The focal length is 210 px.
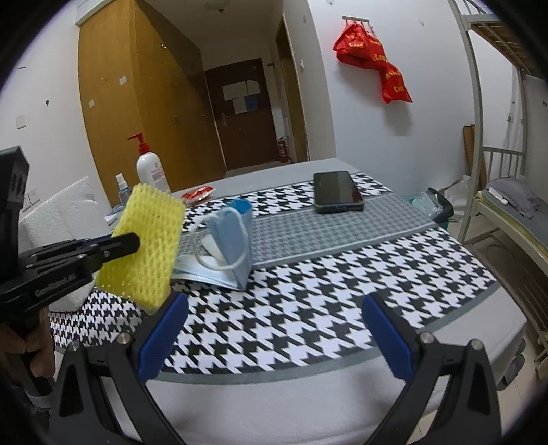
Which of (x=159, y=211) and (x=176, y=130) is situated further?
(x=176, y=130)

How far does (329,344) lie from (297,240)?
145mm

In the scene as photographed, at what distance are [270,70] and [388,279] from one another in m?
4.034

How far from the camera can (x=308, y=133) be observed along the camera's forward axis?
73.18 inches

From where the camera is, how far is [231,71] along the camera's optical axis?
9.461ft

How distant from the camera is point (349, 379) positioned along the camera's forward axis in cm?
11.0

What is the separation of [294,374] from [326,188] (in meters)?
0.304

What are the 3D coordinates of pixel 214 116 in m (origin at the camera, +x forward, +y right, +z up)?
(3.314, -1.091, 2.142)

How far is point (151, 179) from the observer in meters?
0.392

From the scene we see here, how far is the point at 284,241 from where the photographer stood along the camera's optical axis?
26.3 cm

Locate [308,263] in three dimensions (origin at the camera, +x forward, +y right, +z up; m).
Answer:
(0.221, 0.037, -0.032)

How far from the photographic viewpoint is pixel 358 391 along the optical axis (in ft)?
0.329

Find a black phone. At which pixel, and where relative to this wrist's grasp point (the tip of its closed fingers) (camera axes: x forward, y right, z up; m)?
(337, 192), offset (0.202, 0.103, 0.104)

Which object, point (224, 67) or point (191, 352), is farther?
point (224, 67)

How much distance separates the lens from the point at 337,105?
110.1 cm

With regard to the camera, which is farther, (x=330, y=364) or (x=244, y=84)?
(x=244, y=84)

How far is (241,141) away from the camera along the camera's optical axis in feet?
11.839

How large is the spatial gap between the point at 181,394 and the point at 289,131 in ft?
10.976

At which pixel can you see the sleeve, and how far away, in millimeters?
(149, 240), 173 millimeters
